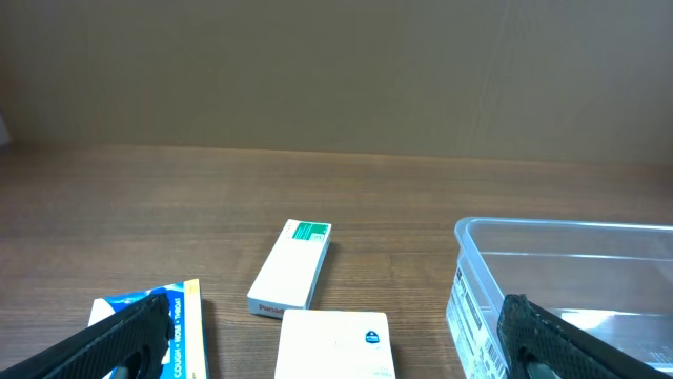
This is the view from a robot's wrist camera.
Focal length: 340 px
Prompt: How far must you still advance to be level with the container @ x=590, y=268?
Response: Roughly 6.5 inches.

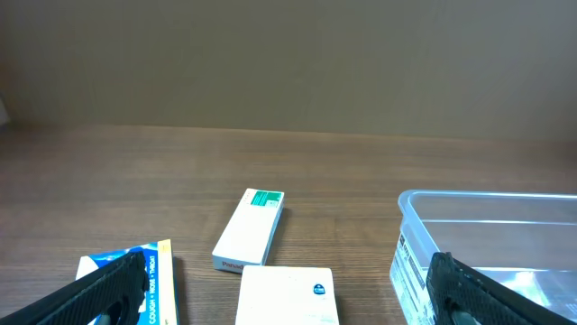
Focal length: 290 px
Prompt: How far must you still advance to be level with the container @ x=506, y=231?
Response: Roughly 6.5 inches.

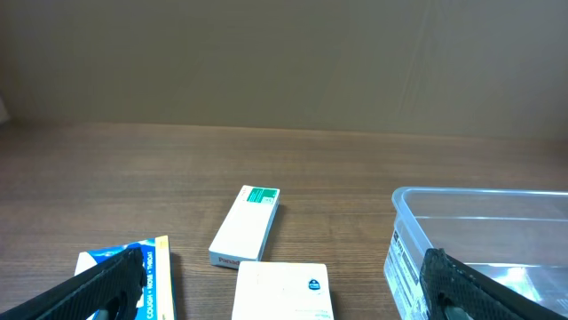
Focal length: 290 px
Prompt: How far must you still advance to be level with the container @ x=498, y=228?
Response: Roughly 6.5 inches.

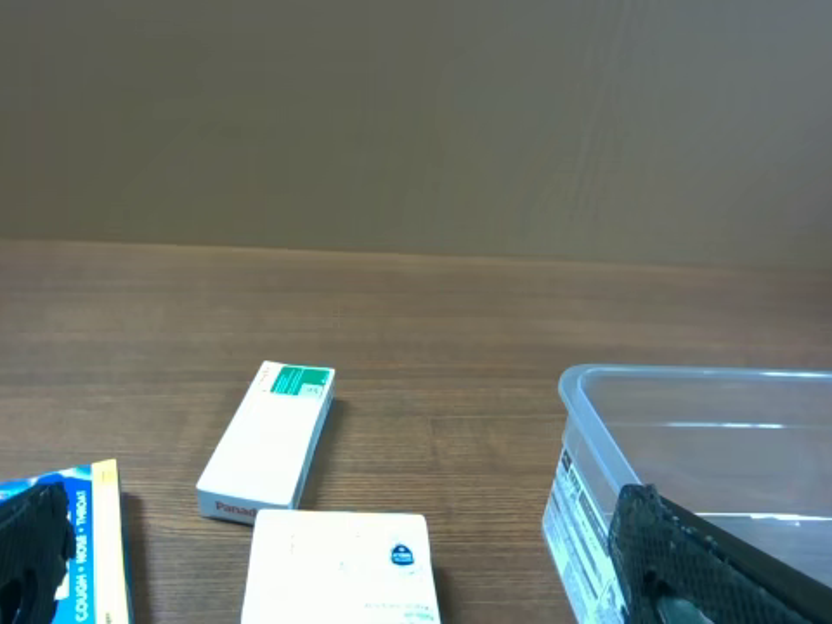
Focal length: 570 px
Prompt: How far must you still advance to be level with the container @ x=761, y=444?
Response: Roughly 6.5 inches.

